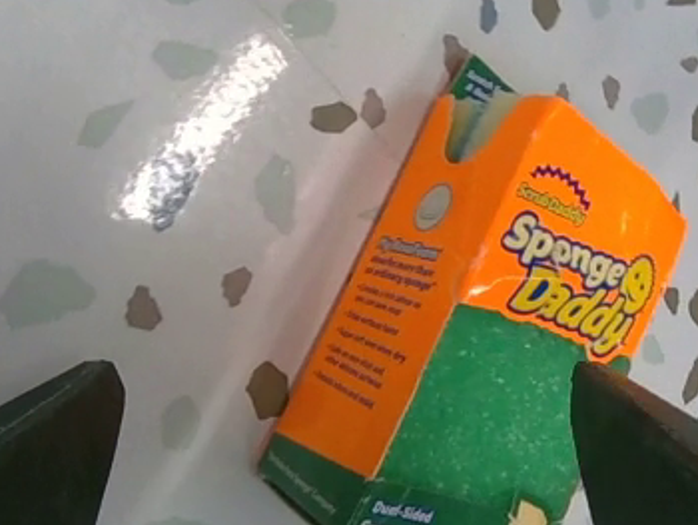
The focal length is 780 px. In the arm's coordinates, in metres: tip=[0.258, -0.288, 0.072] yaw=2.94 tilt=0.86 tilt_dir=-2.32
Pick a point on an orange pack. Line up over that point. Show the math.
Orange pack: at (521, 250)
Going straight down, the gripper lands at: (228, 314)
Gap right in the image ≈ 0.056 m
Gap up in the image ≈ 0.019 m
Image right, in the arm's axes = (cos(yaw), sin(yaw)) = (cos(2.94), sin(2.94)) = (-0.980, 0.200)
Image up, in the arm's axes = (-sin(yaw), cos(yaw)) = (-0.200, -0.980)
Move = gap right × image right + gap up × image up = 0.056 × (-0.980, 0.200) + 0.019 × (-0.200, -0.980) = (-0.059, -0.007) m
Goal = tip + move = (0.258, -0.288) + (-0.059, -0.007) = (0.199, -0.295) m
Length of the move = √((-0.059)² + (-0.007)²) = 0.059 m
Lined up to begin with (within 0.02 m)? 0.059 ≥ 0.02, so no
